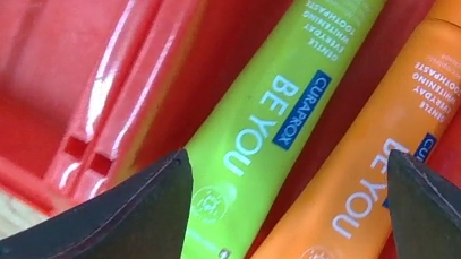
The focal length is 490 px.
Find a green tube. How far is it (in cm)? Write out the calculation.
Pixel: (246, 145)
Edge pixels: (243, 72), (319, 114)
Apparent span = sqrt((319 - 243)^2 + (114 - 72)^2) = 87 px
Real span: about 3.3 cm
Depth = focal length * real span / apparent span = 490 * 3.3 / 87 = 18.6 cm
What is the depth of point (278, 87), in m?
0.179
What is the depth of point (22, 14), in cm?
22.4
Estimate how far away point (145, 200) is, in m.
0.106
